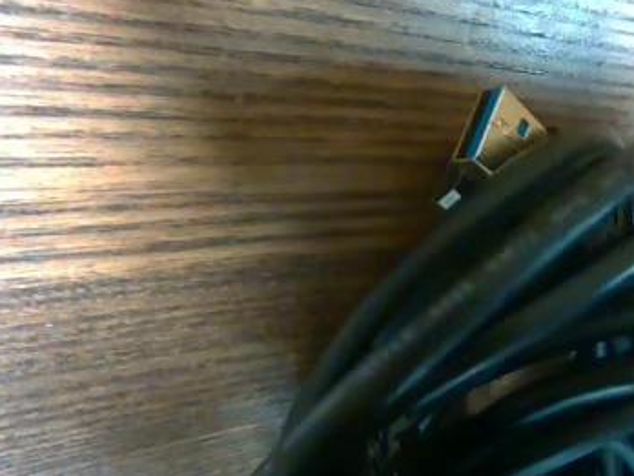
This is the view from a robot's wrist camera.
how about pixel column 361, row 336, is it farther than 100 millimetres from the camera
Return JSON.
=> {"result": false}
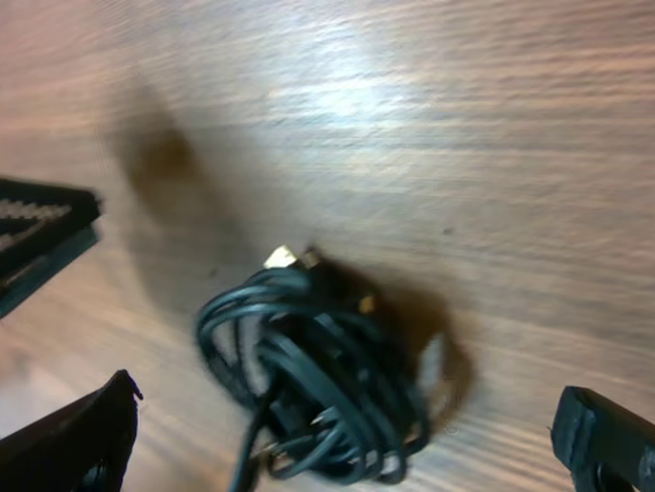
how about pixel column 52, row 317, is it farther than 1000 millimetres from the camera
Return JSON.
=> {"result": false}
